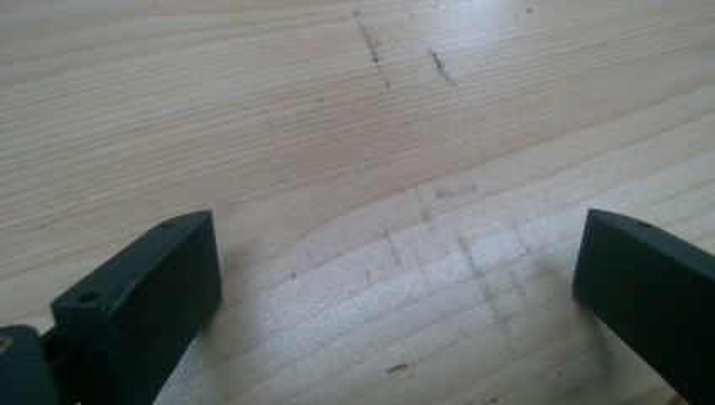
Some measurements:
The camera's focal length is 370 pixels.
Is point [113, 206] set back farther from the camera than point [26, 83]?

no

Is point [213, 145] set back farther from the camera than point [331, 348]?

yes

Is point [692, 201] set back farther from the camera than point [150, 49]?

no

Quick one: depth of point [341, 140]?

0.118 m

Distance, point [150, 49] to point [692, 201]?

0.188 m

